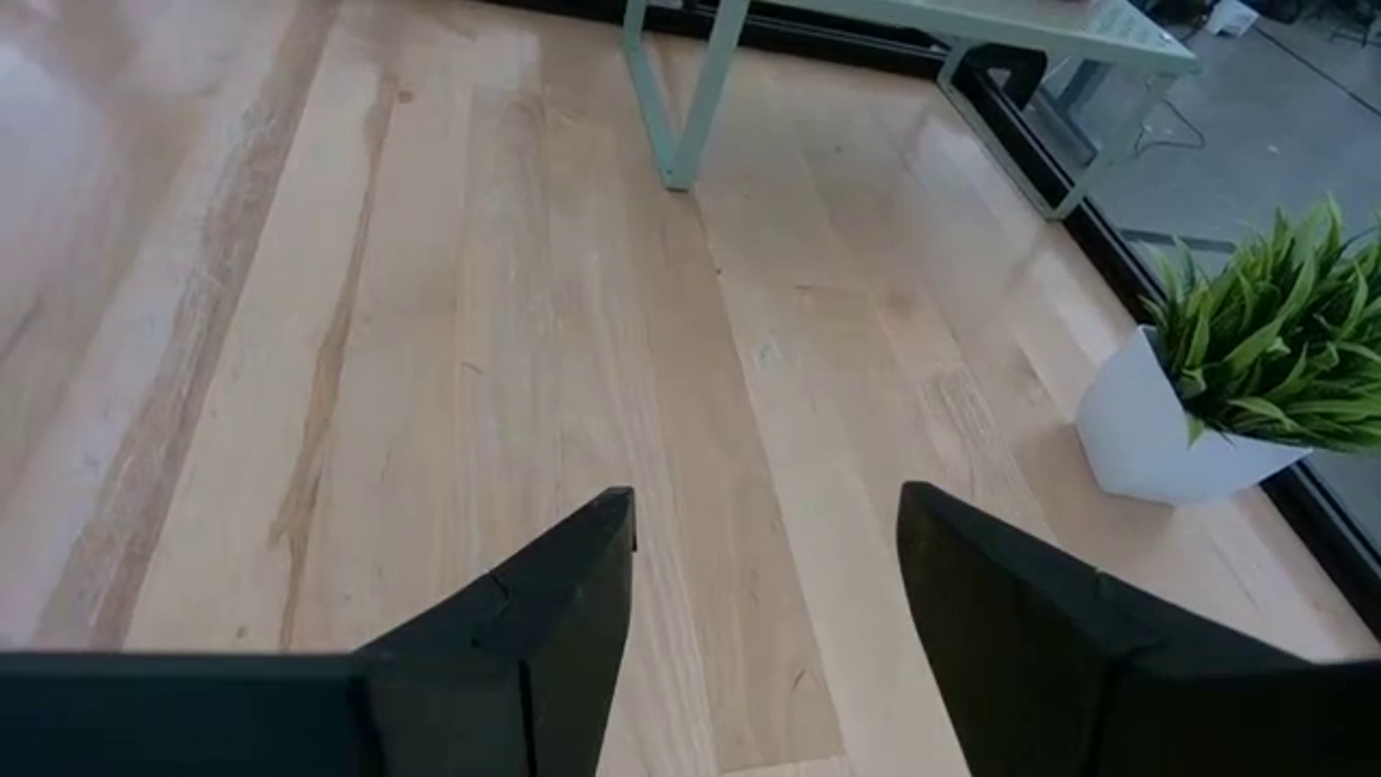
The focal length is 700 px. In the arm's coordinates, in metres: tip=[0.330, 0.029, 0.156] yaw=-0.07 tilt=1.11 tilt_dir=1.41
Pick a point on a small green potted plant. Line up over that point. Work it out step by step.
Small green potted plant: at (1239, 387)
Where the gripper would land: below the image
Error right in the image: about 0.235 m
Error up in the image: about 0.138 m
Image right, in the arm's axes = (cos(yaw), sin(yaw)) = (cos(-0.07), sin(-0.07)) = (0.998, -0.070)
Image up, in the arm's axes = (-sin(yaw), cos(yaw)) = (0.070, 0.998)
Move = error right * image right + error up * image up = 0.235 * (0.998, -0.070) + 0.138 * (0.070, 0.998) = (0.244, 0.121) m
New position = tip + move = (0.330, 0.029) + (0.244, 0.121) = (0.574, 0.150) m
Distance to move = sqrt(0.244^2 + 0.121^2) = 0.272 m
Lined up already (within 0.02 m)? 0.272 >= 0.02, so no
